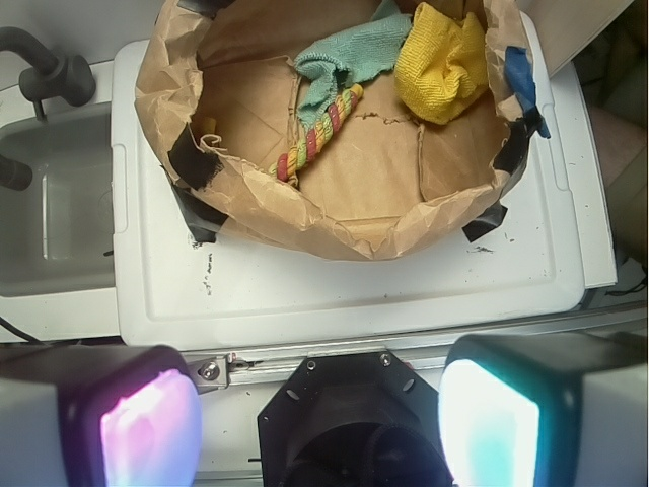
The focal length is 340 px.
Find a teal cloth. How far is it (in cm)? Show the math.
Location: (339, 56)
Endpoints: (331, 35), (364, 81)
Apparent size = √((364 - 331)² + (81 - 35)²) = 57 px
Real size ≈ 5.0 cm
Depth = focal length × real size / apparent size = 340 × 5.0 / 57 = 29.8 cm
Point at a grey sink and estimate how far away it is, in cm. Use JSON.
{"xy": [52, 204], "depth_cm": 31.9}
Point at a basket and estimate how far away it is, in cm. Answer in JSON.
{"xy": [305, 218], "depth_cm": 17.1}
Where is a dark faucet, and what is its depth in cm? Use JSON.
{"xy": [45, 70], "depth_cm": 27.8}
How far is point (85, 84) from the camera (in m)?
0.307
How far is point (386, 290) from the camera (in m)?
0.281
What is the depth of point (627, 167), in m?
0.361
